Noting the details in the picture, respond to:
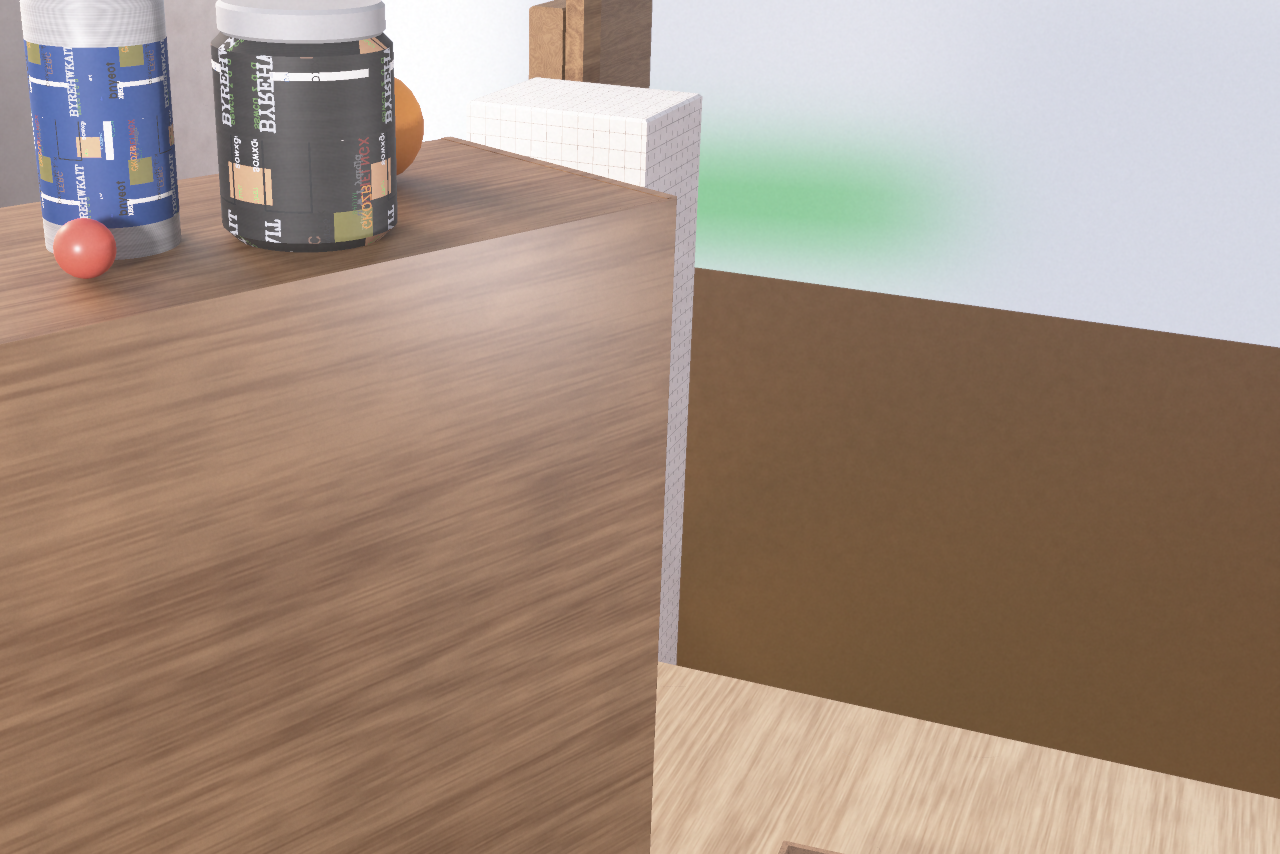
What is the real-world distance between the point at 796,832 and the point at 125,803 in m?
0.766

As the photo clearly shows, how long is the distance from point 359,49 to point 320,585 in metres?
0.256

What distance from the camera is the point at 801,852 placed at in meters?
1.180

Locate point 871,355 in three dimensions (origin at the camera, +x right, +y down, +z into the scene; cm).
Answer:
(69.3, -21.4, 488.6)

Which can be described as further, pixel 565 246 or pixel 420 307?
pixel 565 246

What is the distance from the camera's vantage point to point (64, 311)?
683 mm

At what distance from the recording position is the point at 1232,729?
9.819 feet

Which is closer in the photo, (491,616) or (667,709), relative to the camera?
(491,616)

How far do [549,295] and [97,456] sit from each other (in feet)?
0.843

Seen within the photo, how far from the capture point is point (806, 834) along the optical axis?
1.395 meters

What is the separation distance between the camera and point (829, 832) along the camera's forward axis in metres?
1.399

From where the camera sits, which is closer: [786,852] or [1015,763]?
[786,852]

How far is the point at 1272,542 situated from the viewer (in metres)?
3.750

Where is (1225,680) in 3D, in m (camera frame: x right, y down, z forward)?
(1.133, 0.490, 3.158)

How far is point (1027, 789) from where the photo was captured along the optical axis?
57.82 inches

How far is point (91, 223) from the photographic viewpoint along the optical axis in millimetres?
717

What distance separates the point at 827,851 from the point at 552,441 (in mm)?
456
